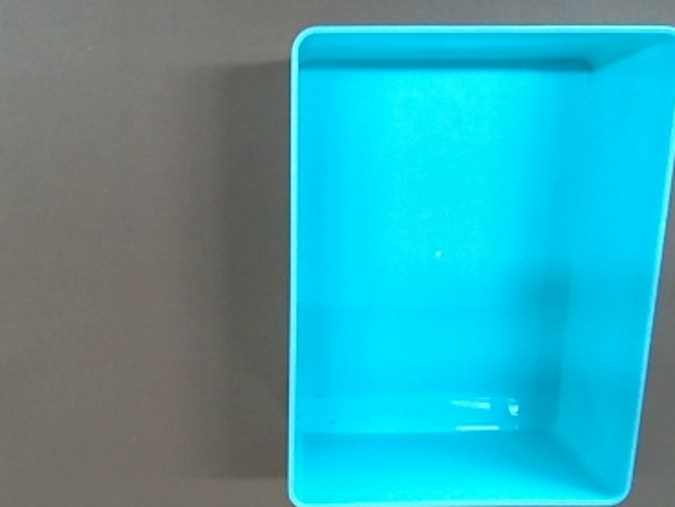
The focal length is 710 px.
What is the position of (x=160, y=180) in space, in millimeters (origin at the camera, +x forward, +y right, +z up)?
(536, -137, 56)

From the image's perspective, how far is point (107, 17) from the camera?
0.511 meters

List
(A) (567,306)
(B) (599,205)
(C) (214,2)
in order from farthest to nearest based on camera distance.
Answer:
(A) (567,306)
(B) (599,205)
(C) (214,2)

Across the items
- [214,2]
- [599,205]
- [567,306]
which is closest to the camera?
[214,2]

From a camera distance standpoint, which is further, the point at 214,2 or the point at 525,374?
the point at 525,374

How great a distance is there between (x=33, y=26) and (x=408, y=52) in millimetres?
274

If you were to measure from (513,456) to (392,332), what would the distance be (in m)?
0.134

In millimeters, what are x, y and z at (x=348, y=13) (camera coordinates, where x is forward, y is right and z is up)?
(534, 7, 176)

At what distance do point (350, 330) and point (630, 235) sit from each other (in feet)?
0.699

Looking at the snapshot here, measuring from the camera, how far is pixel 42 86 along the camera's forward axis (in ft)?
1.681

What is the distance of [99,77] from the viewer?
517mm

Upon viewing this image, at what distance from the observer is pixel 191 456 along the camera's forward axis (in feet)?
1.894

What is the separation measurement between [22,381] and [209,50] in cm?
30.3

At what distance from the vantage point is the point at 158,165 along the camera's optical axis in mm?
534

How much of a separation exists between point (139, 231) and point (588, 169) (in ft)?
1.142

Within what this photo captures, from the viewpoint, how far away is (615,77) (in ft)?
1.767

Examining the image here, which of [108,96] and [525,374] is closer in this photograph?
[108,96]

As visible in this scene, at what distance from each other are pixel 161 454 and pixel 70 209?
0.216 meters

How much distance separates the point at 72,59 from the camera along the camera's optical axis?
0.512 m

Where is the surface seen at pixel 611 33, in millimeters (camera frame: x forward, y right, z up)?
(463, 167, 135)

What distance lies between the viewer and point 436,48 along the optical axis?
50.5cm

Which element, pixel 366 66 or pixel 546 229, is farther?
pixel 546 229

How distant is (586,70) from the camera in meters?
0.564
